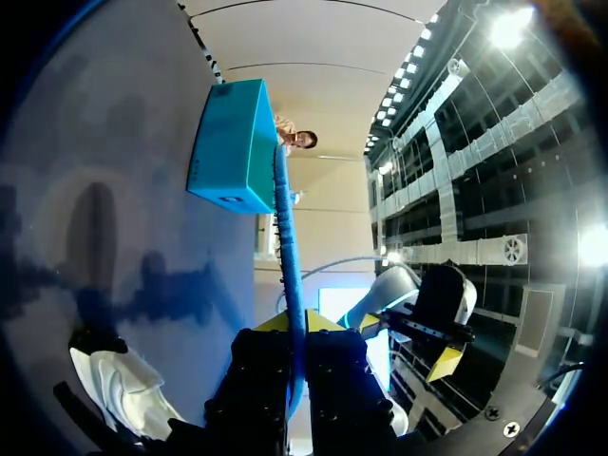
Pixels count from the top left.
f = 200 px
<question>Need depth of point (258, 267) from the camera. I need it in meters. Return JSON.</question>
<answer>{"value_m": 2.276}</answer>
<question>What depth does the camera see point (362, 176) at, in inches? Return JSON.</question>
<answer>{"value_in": 106.6}</answer>
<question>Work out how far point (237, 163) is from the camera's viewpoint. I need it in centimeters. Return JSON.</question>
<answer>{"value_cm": 36.8}</answer>
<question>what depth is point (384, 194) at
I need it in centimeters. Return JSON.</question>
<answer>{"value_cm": 633.7}</answer>
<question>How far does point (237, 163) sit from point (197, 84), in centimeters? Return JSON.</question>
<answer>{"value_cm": 23.5}</answer>
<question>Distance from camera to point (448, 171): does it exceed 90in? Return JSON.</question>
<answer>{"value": true}</answer>
